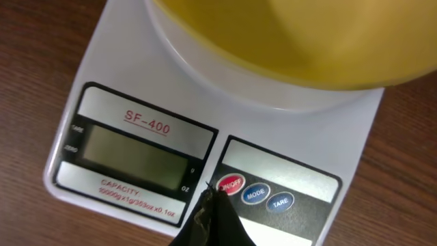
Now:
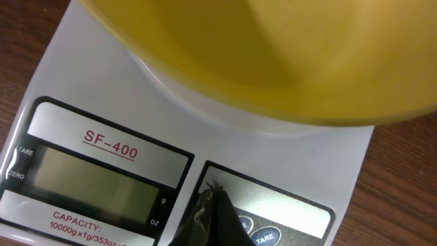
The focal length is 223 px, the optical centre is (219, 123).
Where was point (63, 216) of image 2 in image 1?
[109, 183]
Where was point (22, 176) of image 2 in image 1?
[76, 150]
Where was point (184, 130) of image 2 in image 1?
[209, 108]
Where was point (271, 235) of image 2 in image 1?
[286, 199]
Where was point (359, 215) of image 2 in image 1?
[364, 186]
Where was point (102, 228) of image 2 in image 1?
[141, 193]
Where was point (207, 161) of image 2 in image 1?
[229, 135]
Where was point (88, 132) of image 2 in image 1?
[128, 112]
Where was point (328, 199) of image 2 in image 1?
[336, 168]
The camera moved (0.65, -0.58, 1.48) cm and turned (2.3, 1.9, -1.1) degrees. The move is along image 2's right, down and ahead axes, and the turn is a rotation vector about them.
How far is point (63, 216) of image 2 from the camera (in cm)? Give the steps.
In image 1: (109, 183)
Lens distortion: small
Without the rotation = (109, 183) rotated by (-2.3, -1.9, 1.1) degrees = (97, 192)
Parallax in x = 97 - 63 = 34 px
Pixels from centre = 97 - 219 = -122 px
Depth = (focal length * move right - pixels from centre * move ahead) / parallax = (223 * 0.65 - (-122) * 1.48) / 34 = (144.95 - (-180.56)) / 34 = 325.51 / 34 = 9.6 cm
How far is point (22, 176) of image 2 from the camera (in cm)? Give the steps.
In image 1: (76, 150)
Lens distortion: small
Without the rotation = (76, 150) rotated by (-2.3, -1.9, 1.1) degrees = (64, 157)
Parallax in x = 64 - 22 = 42 px
Pixels from centre = 64 - 219 = -155 px
Depth = (focal length * move right - pixels from centre * move ahead) / parallax = (223 * 0.65 - (-155) * 1.48) / 42 = (144.95 - (-229.4)) / 42 = 374.35 / 42 = 8.9 cm
